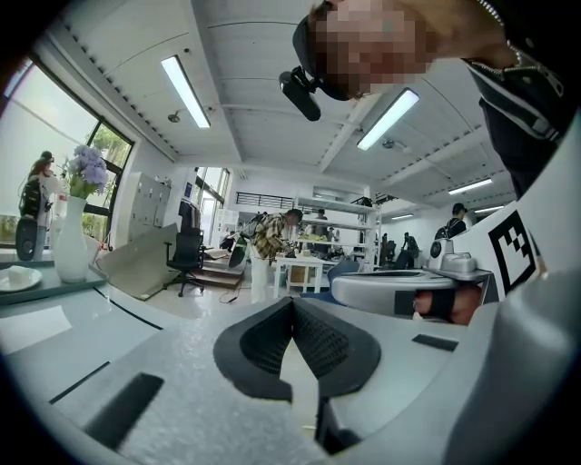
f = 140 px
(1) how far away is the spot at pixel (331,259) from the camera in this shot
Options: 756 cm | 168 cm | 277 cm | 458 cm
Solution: 277 cm
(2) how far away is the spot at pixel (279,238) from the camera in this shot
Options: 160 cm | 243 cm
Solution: 160 cm
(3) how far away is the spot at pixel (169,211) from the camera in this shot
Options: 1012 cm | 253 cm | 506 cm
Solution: 253 cm
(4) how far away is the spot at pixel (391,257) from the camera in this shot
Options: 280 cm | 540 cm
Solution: 540 cm
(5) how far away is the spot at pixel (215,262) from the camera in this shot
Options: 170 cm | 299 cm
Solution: 299 cm
